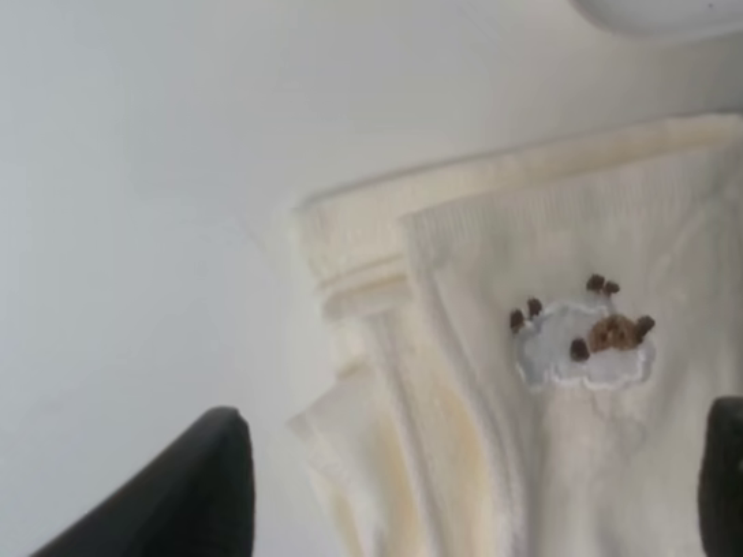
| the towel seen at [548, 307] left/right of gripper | right |
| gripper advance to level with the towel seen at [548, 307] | 11.0 centimeters |
